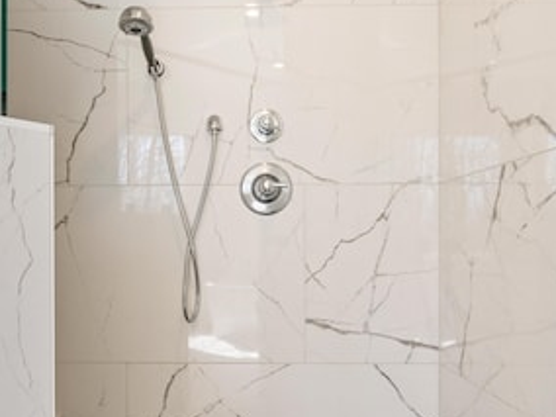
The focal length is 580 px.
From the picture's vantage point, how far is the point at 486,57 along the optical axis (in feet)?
4.86

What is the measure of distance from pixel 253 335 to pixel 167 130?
26.1 inches

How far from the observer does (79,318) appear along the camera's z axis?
170 cm

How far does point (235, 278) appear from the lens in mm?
1726

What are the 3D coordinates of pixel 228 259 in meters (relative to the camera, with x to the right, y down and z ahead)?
(-0.15, 0.15, 1.72)

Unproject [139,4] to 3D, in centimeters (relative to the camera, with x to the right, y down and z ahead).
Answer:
(-42, -61, 174)

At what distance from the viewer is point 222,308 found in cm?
172

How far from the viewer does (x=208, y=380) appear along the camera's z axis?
170 cm

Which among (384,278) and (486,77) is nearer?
(486,77)

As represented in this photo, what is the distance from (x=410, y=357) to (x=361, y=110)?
29.3 inches

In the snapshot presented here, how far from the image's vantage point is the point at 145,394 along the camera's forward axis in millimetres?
1687

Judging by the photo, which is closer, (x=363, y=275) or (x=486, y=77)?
(x=486, y=77)

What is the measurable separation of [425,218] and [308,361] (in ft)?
1.79

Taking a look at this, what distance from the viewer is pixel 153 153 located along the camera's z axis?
172 cm

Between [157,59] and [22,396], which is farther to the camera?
[157,59]

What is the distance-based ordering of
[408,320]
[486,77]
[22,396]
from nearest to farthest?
[22,396], [486,77], [408,320]

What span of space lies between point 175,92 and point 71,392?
3.12ft

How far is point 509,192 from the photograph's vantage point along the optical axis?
4.49 feet

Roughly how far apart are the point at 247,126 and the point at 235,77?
0.15m

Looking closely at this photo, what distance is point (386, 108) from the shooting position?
5.85 ft

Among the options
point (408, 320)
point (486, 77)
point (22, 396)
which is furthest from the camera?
point (408, 320)

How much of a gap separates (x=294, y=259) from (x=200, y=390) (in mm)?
482

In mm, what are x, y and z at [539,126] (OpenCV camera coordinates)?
(525, -164, 1256)
